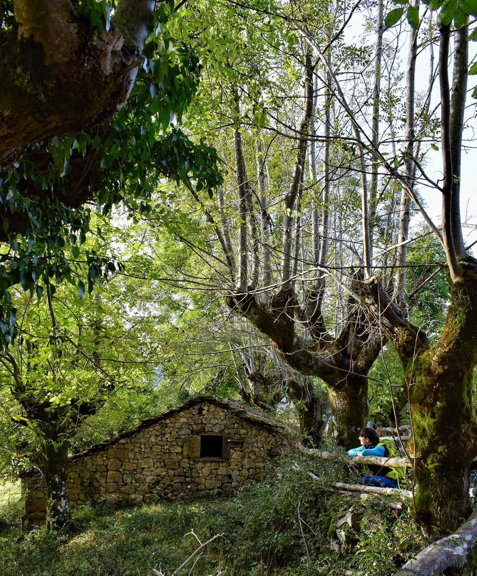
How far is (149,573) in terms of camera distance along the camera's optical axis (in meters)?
5.85

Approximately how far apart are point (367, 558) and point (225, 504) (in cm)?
624

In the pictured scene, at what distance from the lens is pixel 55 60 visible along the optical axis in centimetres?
157

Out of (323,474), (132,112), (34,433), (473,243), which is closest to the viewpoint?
(132,112)

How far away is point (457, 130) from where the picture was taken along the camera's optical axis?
11.7 ft

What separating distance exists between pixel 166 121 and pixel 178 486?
11.1 meters

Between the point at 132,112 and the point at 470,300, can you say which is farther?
the point at 470,300

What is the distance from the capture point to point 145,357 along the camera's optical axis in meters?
9.00

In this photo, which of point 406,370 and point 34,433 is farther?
point 34,433

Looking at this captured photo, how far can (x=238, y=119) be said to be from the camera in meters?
5.05

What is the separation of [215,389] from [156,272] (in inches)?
438

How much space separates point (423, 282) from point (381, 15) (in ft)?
13.0

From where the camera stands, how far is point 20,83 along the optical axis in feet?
5.21

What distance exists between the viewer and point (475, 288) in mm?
3975

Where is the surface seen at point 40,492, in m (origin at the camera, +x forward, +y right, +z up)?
(10.73, -5.26, -5.43)

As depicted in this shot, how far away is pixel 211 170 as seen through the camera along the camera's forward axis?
12.5 feet

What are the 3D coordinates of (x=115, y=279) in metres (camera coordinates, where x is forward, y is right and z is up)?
(10.91, -3.31, 0.22)

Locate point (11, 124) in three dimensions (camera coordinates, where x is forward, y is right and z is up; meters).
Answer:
(1.71, -0.96, 0.69)

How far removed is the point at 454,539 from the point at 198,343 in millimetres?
9533

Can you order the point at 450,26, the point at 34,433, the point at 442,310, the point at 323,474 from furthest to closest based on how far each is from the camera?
the point at 442,310 → the point at 34,433 → the point at 323,474 → the point at 450,26

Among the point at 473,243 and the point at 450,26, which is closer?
the point at 450,26

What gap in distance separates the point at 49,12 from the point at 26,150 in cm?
140

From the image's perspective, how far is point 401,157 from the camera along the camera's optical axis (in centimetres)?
431
